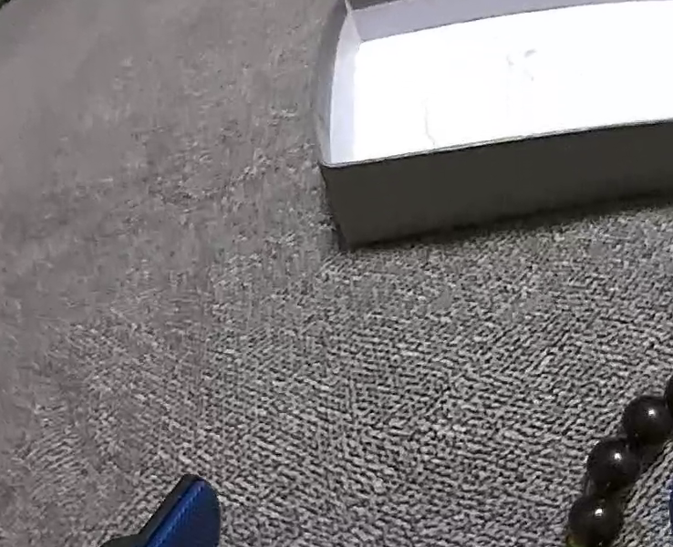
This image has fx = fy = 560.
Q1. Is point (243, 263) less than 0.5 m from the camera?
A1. yes

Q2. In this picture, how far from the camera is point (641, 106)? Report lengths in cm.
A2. 21.9 cm

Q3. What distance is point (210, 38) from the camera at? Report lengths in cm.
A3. 39.4 cm

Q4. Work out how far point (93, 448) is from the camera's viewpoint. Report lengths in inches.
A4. 6.9 in

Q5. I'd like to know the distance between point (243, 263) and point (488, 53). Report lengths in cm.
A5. 17.3 cm

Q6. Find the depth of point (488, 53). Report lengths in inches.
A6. 10.9 in

